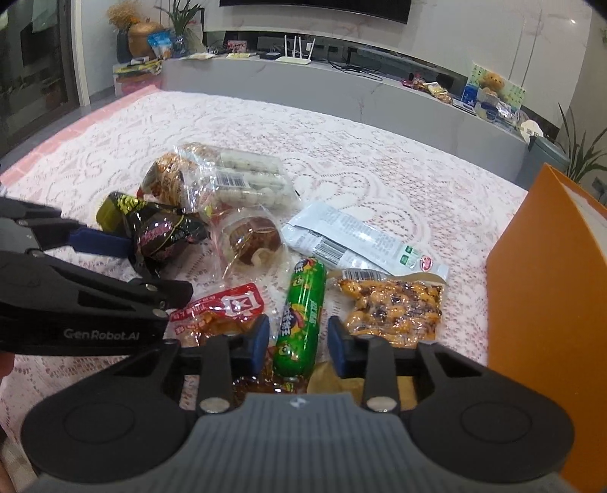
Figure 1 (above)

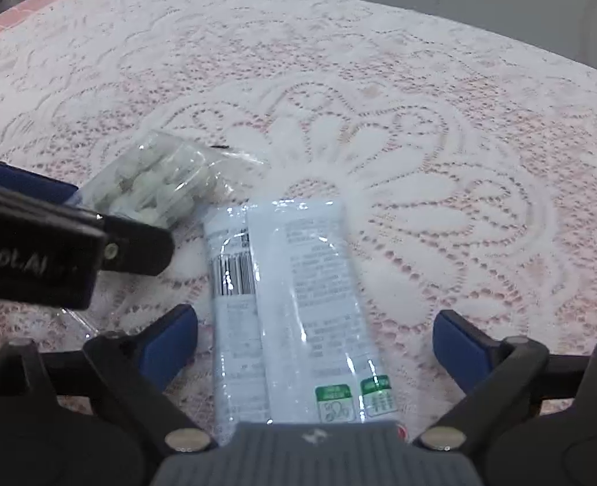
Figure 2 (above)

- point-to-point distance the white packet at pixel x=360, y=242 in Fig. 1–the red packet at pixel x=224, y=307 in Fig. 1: 0.113 m
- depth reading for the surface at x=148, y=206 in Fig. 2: 0.184 m
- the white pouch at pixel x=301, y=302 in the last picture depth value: 0.160 m
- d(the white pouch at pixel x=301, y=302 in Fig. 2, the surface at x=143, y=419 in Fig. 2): 0.099 m
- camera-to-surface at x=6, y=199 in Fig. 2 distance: 0.081 m
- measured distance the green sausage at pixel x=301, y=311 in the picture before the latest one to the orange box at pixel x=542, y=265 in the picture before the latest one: 0.162 m
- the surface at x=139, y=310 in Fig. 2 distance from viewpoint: 0.167 m
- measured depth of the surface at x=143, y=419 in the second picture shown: 0.064 m
